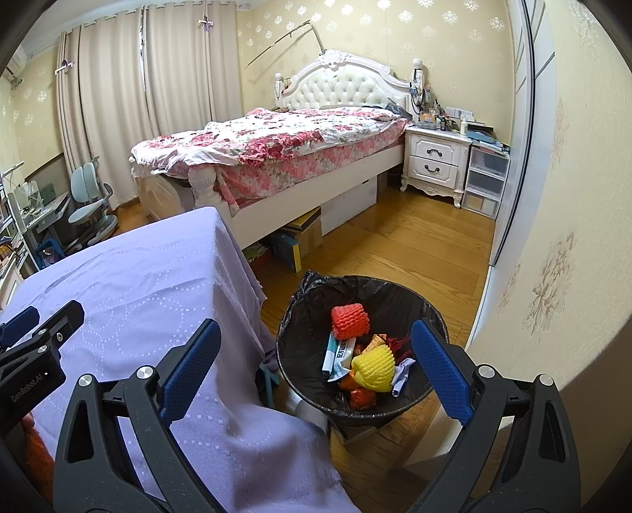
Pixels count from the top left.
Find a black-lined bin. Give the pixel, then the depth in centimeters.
column 395, row 294, 42.7 centimeters
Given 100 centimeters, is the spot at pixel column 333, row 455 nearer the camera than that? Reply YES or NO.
YES
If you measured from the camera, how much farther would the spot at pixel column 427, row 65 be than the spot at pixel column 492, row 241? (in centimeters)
The spot at pixel column 427, row 65 sits 19.6 centimeters further back.
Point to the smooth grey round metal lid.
I don't see any smooth grey round metal lid in this image.
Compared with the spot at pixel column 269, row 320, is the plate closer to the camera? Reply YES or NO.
I can't see the plate here.
